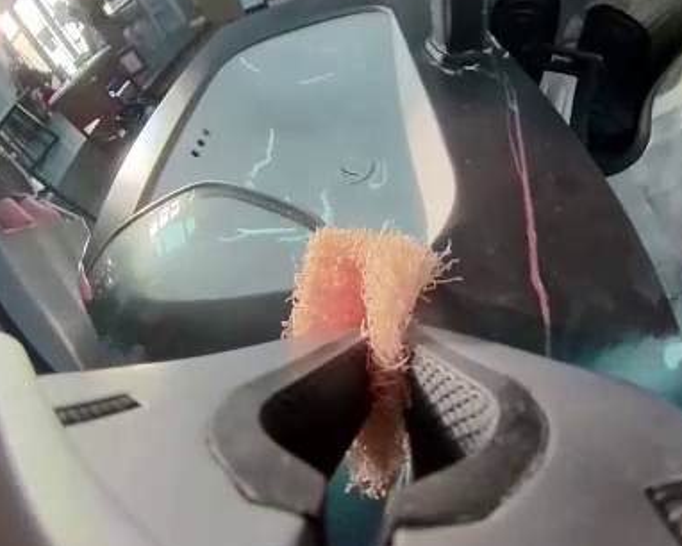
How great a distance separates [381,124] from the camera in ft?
1.150

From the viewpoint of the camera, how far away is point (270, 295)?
166 mm

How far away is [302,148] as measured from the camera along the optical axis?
0.395m

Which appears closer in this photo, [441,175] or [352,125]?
[441,175]

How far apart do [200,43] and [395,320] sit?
12.918 ft

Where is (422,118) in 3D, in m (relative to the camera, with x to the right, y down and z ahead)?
(0.068, -0.131, 0.197)

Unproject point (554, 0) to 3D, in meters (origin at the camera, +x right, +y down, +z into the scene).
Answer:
(0.328, -0.411, 0.193)

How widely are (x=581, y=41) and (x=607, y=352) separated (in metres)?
0.507

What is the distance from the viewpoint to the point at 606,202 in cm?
11.1

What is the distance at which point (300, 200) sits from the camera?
14.70 inches

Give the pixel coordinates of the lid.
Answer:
(190,243)

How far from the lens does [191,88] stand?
1.117 feet

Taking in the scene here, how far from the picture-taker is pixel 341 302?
11.8 centimetres

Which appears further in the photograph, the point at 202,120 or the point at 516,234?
the point at 202,120

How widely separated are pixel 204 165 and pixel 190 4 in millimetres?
4560

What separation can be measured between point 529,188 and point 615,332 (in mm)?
95

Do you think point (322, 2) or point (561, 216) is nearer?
point (561, 216)

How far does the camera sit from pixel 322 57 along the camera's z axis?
0.346 meters
